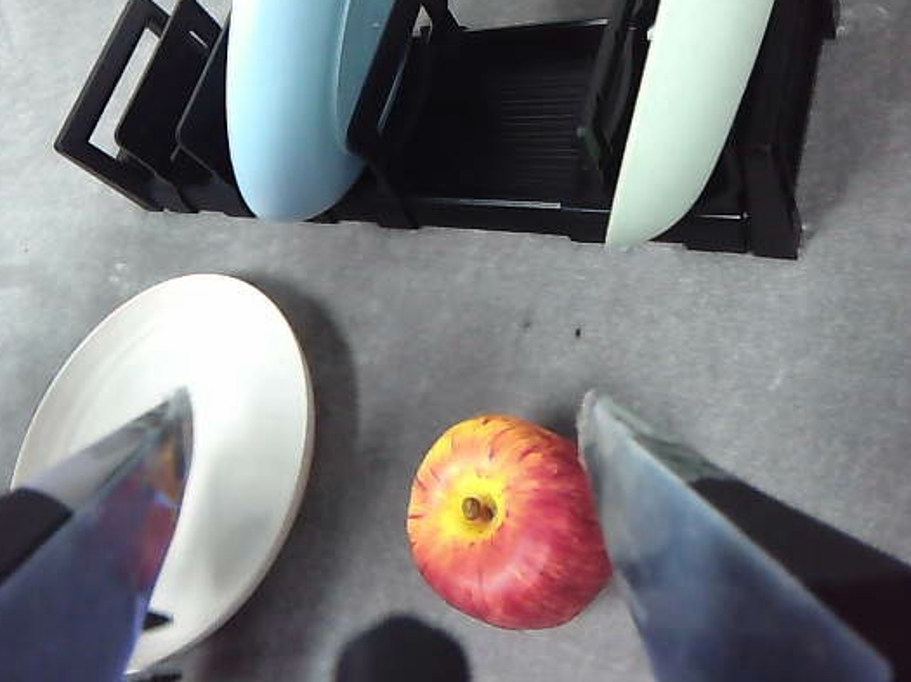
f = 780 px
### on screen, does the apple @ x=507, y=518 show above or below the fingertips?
below

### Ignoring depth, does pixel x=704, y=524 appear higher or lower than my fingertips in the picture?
lower

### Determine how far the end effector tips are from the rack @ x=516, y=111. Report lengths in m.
0.296 meters

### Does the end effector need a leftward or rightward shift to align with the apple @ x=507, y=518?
right

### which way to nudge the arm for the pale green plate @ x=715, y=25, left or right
right

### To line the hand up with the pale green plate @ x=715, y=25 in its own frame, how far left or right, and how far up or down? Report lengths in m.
right 0.080 meters, then up 0.058 meters

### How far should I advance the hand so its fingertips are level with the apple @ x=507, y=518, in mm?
92 millimeters

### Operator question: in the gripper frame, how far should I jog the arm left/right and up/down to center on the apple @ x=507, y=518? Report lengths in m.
right 0.038 meters, then down 0.097 meters

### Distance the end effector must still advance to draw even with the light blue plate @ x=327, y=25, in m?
0.183 meters

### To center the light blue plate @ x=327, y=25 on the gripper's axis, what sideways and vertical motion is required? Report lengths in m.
left 0.023 meters, then up 0.051 meters

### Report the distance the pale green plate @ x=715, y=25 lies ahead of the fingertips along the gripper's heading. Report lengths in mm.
86 millimeters

